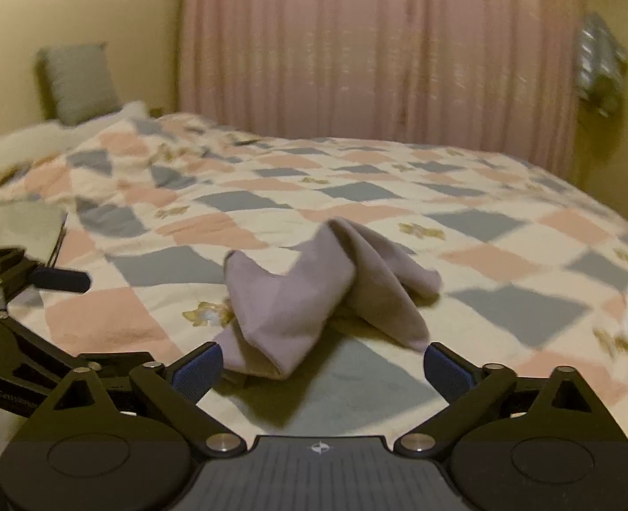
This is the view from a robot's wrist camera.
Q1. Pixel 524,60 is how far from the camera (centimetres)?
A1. 144.4 cm

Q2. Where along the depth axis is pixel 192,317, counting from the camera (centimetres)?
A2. 33.2 cm

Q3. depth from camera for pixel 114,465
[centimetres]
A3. 4.1 cm

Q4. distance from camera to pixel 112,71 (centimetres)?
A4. 127.3 cm

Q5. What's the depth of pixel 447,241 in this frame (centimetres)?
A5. 51.6 cm

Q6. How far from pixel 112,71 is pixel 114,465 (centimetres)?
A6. 190.0 cm

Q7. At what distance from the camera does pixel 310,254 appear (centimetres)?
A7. 26.7 cm

